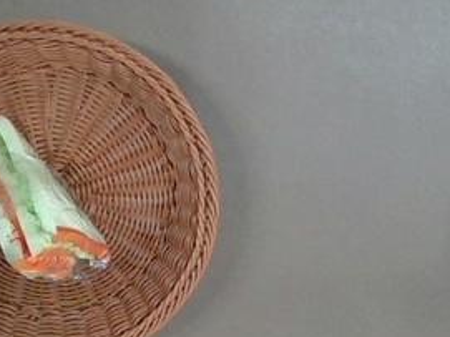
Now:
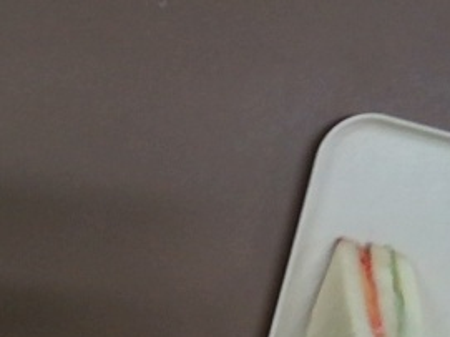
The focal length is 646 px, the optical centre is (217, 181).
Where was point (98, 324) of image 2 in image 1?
[374, 178]
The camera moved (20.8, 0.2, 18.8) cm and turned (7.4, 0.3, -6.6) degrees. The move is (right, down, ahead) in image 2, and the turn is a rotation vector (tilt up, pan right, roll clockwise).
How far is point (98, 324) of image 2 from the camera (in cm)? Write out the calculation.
In image 1: (374, 178)
Lens distortion: small
Corrected for the turn = (374, 178) rotated by (-7.4, -0.3, 6.6) degrees = (366, 280)
Disparity in x = 366 - 98 = 268 px
Pixels from centre = 366 - 217 = 149 px
Depth = (focal length * move right - pixels from centre * move ahead) / disparity = (646 * 20.8 - 149 * 18.8) / 268 = (13436.8 - 2801.2) / 268 = 10635.6 / 268 = 39.7 cm
